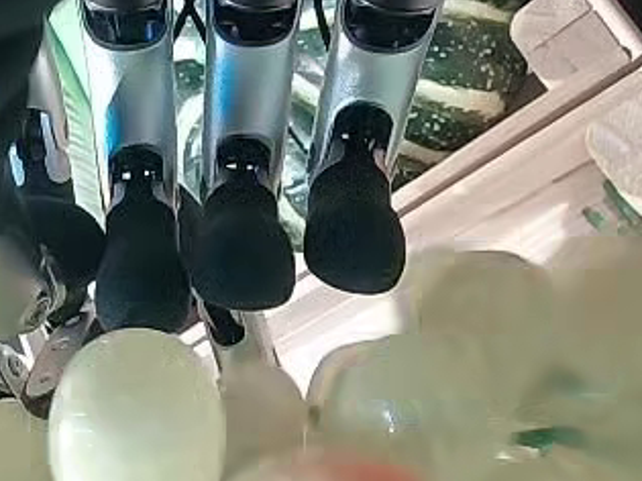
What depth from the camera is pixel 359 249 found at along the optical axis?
0.13 m

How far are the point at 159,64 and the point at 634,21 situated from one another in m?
0.24

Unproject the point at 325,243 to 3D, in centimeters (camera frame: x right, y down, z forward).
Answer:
(0.1, 0.1, 12.8)

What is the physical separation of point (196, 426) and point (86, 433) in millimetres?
14

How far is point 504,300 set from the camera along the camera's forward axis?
10.1 cm

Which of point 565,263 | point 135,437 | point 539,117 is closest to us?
point 135,437

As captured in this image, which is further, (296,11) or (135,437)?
(296,11)

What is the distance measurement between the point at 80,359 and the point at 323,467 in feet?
0.12

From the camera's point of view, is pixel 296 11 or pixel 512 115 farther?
pixel 512 115

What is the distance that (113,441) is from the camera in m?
0.07

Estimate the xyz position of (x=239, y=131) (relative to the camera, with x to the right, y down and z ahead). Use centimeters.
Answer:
(-1.7, -2.2, 13.5)

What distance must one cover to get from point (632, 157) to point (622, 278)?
0.704 ft

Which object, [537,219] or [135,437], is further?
[537,219]

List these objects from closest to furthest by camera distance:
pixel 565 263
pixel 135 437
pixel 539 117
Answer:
1. pixel 135 437
2. pixel 565 263
3. pixel 539 117

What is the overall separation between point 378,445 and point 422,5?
0.249 feet

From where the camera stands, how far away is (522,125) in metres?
0.32

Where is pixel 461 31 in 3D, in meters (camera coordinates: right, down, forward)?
(0.063, -0.096, 0.339)

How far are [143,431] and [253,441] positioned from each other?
2.1 cm

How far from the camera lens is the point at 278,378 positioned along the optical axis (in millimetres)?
104

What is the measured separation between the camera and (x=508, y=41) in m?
0.34

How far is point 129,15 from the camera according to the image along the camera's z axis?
0.12 meters

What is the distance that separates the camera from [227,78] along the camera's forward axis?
0.423 feet

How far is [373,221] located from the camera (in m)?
0.13
